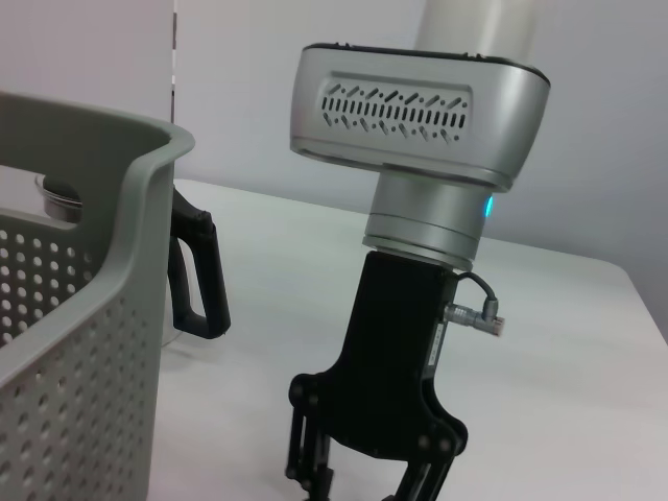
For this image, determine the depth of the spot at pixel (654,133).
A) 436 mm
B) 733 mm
B
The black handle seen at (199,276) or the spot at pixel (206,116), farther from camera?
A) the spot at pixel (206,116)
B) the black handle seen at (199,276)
A
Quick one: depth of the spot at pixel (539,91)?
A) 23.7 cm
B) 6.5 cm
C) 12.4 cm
A
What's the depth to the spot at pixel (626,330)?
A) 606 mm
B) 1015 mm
A
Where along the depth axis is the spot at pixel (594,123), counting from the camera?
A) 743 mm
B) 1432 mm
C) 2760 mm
A
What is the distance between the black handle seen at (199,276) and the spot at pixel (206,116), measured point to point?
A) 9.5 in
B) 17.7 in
B
